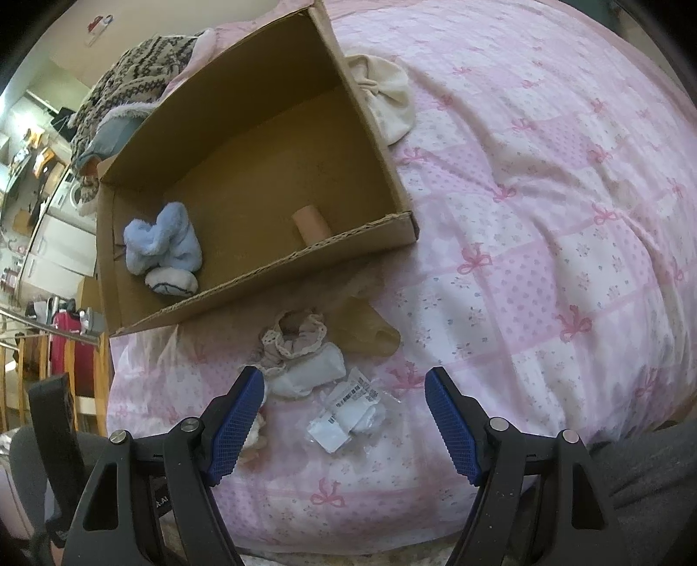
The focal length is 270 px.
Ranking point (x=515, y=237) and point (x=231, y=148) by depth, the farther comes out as point (x=231, y=148).
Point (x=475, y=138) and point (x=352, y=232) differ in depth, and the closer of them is point (x=352, y=232).
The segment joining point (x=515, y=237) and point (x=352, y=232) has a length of 132mm.
